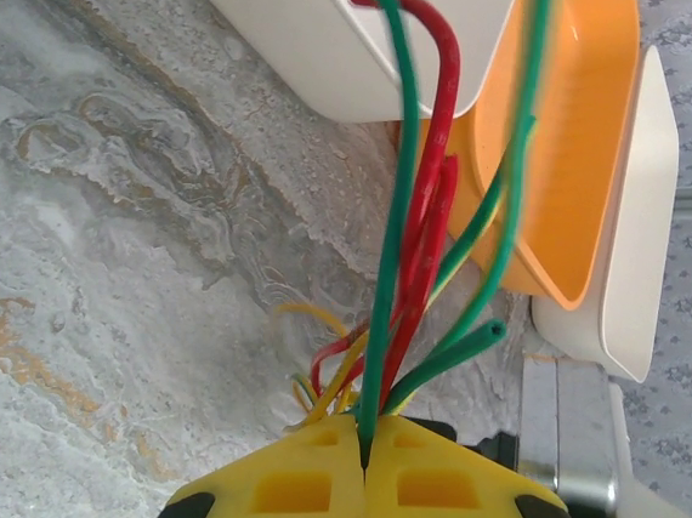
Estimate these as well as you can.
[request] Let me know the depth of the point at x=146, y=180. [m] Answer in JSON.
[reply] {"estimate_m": 0.204}
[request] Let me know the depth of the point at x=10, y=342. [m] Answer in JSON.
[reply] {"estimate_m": 0.171}
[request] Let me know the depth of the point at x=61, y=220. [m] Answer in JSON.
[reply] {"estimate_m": 0.181}
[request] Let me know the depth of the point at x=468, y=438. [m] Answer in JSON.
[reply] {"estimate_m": 0.423}
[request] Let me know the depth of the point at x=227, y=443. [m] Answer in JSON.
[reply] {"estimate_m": 0.239}
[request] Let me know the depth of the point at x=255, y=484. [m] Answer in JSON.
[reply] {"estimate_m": 0.067}
